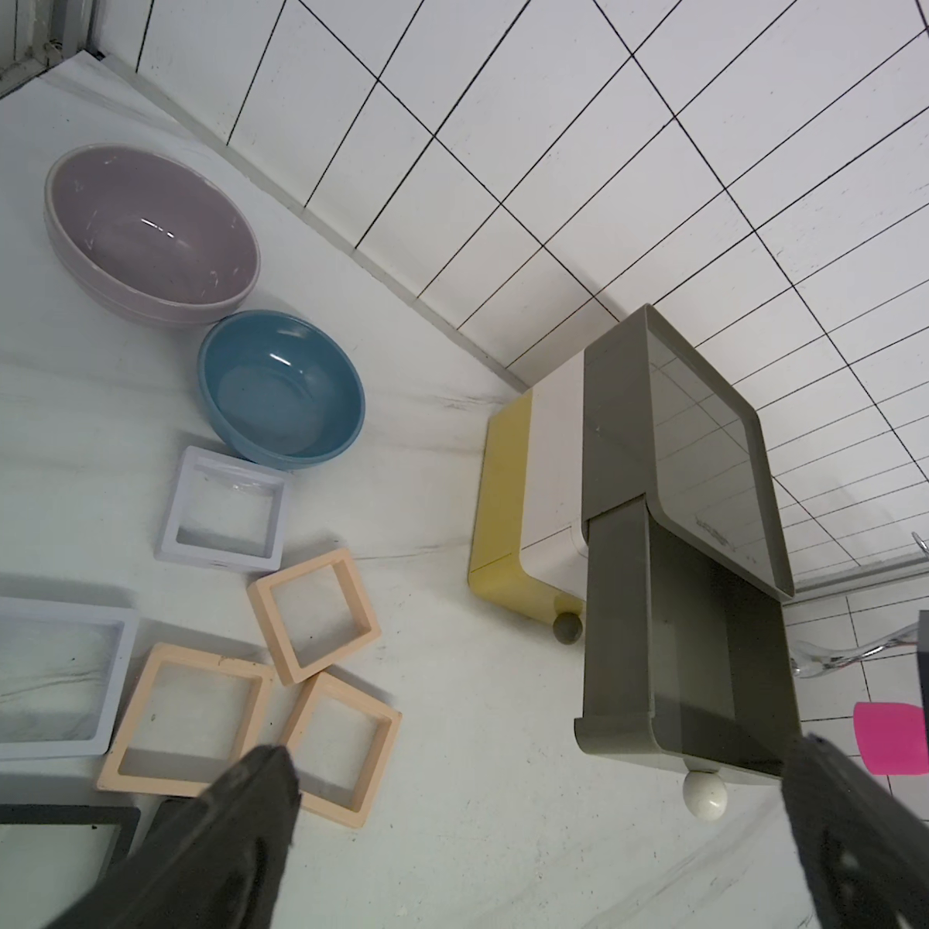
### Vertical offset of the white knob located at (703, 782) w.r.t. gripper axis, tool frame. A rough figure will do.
10 inches down

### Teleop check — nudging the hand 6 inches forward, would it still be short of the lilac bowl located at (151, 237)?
Yes

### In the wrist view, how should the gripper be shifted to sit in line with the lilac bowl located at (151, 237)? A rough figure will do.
11 inches to the left; 2 inches up

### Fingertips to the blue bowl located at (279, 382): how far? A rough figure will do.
About 16 inches

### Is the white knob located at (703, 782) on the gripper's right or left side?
Right

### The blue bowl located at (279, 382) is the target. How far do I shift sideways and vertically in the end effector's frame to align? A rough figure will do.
8 inches to the left; 2 inches down

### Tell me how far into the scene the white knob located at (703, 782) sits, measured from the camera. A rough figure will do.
About 14 inches

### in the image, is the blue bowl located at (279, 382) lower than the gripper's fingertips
No

